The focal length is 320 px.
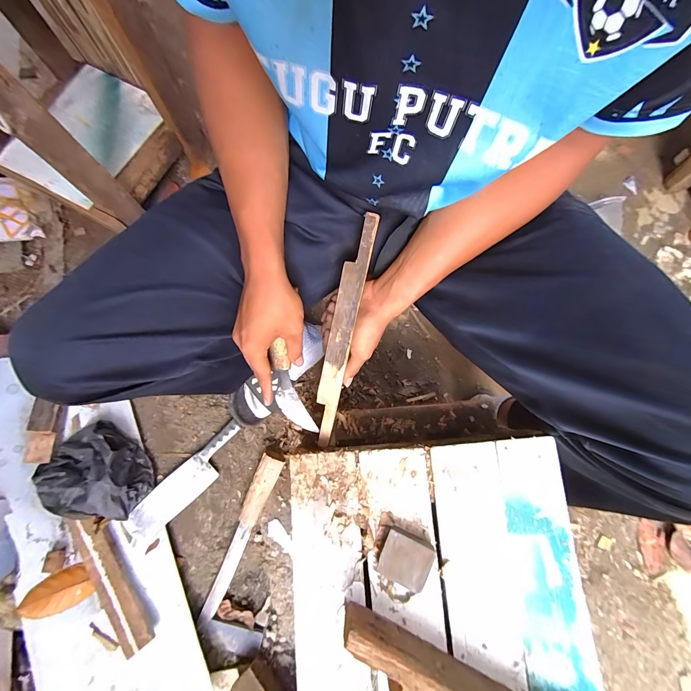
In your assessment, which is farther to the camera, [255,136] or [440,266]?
[440,266]

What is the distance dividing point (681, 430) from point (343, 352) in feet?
1.001

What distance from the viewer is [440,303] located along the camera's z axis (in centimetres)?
40.2

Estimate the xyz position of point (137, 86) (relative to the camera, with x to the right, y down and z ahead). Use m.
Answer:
(-0.571, -0.712, 0.885)

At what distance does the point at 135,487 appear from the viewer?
68.0cm

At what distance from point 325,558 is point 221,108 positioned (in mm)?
492

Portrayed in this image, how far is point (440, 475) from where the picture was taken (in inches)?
15.72

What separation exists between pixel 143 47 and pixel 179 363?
710 millimetres

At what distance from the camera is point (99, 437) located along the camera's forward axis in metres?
0.678

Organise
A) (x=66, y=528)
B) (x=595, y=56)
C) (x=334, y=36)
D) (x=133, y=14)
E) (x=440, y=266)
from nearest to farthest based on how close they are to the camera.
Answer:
(x=595, y=56) → (x=334, y=36) → (x=440, y=266) → (x=133, y=14) → (x=66, y=528)

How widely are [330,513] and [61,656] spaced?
699 mm

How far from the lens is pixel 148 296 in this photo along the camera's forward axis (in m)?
0.340

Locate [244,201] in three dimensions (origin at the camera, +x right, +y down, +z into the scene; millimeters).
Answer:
(-103, -148, 329)

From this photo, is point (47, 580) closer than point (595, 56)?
No

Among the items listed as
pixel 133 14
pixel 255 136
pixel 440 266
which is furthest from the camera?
pixel 133 14

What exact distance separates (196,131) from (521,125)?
0.924m

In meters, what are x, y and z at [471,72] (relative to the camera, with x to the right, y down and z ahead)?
(0.090, -0.195, 0.230)

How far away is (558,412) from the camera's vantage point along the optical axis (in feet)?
1.011

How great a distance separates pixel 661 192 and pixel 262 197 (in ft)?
3.653

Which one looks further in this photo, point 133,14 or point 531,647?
point 133,14

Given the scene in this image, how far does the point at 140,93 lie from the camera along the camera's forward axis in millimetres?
875

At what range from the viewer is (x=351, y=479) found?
0.399 m

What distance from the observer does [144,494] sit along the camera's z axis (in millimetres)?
701
